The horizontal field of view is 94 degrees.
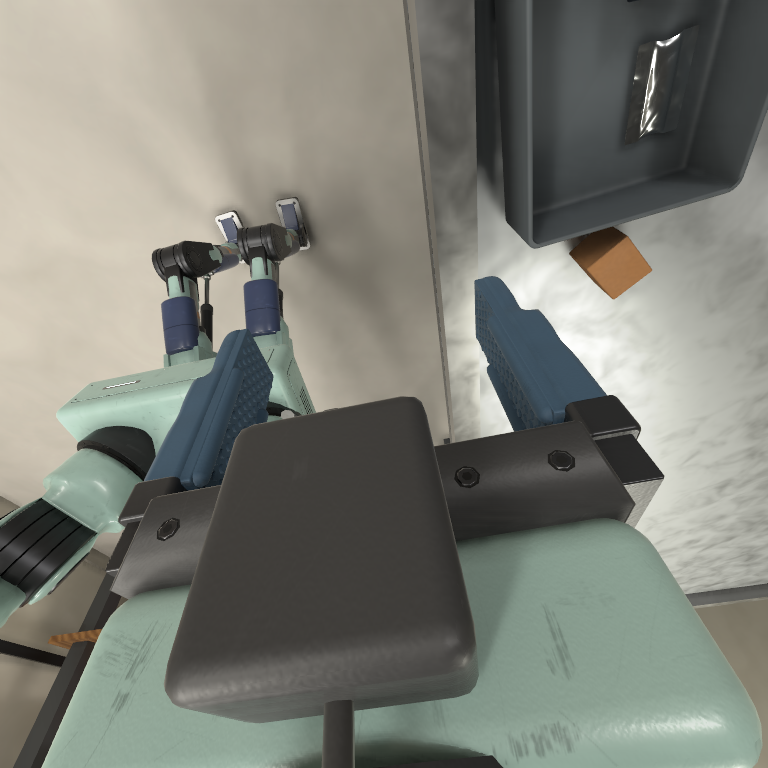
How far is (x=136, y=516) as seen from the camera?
0.09 meters

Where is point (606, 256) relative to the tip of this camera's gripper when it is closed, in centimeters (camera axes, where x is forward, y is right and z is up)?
(21.1, 23.6, 10.8)

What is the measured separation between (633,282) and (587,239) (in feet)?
0.22

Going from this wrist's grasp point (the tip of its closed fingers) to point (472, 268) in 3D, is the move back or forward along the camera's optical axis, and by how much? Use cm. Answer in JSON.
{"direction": "forward", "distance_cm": 21.5}

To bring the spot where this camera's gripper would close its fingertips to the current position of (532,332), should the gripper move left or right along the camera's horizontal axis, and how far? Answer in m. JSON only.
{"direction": "right", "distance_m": 0.054}

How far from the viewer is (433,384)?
1.70 m

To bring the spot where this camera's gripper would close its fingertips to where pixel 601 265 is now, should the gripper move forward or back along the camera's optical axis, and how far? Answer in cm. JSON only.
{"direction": "forward", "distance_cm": 21.7}

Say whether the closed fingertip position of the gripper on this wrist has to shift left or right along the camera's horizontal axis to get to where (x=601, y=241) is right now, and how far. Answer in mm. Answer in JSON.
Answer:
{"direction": "right", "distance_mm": 237}

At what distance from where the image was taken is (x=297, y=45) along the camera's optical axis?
2.925 ft

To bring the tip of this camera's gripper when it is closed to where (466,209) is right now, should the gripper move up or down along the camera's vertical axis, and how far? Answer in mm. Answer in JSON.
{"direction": "up", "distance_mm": 139}

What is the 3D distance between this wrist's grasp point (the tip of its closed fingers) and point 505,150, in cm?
27.8

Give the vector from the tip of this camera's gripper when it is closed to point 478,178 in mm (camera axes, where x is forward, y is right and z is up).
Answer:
(195, 101, 179)

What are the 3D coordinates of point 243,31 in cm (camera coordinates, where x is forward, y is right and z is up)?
(86.9, -34.2, 85.7)

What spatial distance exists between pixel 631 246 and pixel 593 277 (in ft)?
0.14

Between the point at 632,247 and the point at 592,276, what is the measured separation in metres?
0.04

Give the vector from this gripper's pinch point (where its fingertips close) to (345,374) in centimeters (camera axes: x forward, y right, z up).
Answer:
(146.4, -16.7, 2.0)

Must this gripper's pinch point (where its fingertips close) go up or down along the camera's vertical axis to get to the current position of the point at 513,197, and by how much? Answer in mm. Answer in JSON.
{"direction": "up", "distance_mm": 151}

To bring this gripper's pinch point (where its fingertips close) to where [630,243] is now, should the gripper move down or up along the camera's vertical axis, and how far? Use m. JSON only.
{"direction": "up", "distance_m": 0.118}

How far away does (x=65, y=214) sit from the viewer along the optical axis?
43.72 inches

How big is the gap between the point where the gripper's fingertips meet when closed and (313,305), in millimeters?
1280
